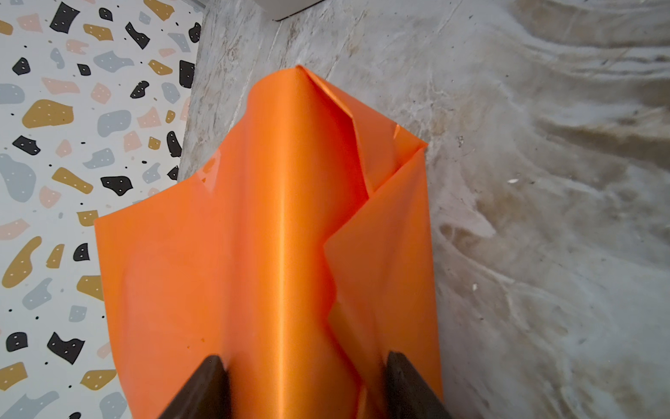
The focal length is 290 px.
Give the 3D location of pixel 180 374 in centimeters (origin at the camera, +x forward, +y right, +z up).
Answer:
(11.0, -6.2, -6.2)

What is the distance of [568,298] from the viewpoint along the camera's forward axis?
99mm

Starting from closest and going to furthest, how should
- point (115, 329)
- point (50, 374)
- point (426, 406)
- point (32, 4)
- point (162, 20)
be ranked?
point (426, 406), point (115, 329), point (50, 374), point (32, 4), point (162, 20)

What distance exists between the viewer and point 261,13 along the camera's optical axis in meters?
0.34

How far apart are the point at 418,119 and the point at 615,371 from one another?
11.3 centimetres

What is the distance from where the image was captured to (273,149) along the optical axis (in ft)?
0.26

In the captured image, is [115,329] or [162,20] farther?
[162,20]

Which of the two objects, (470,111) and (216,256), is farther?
(470,111)

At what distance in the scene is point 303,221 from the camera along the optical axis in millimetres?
75

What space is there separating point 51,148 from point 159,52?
0.25m

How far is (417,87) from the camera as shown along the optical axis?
0.16 metres

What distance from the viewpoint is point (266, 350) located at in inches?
2.68

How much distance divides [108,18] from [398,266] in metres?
0.66

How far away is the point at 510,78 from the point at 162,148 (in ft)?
1.79

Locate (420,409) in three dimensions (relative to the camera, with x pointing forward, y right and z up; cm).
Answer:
(7.0, 2.0, -4.4)

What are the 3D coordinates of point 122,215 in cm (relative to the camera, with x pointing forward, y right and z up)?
(17.6, -13.9, -0.3)

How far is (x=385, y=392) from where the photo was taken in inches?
3.35

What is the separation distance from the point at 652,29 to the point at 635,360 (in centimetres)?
9.4

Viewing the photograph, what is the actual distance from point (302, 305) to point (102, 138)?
543mm

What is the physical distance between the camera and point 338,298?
77 millimetres

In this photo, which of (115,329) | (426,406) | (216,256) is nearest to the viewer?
(426,406)

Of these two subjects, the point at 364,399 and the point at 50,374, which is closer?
the point at 364,399

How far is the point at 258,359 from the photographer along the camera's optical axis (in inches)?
2.72
